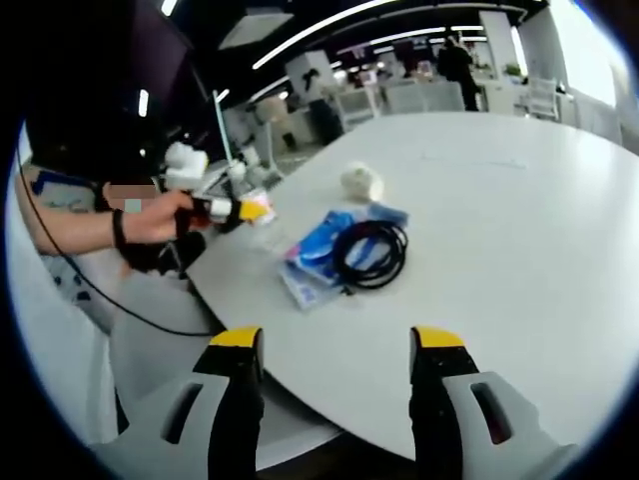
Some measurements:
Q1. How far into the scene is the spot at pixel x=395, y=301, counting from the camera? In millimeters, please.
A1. Estimated at 236 millimeters.

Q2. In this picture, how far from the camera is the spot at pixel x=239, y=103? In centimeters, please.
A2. That's 396.5 centimeters.

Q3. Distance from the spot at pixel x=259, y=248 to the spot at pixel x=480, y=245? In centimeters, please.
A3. The distance is about 40.7 centimeters.

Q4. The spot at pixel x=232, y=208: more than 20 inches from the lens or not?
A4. Nope

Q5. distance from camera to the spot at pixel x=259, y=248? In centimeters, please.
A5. The depth is 43.2 centimeters.

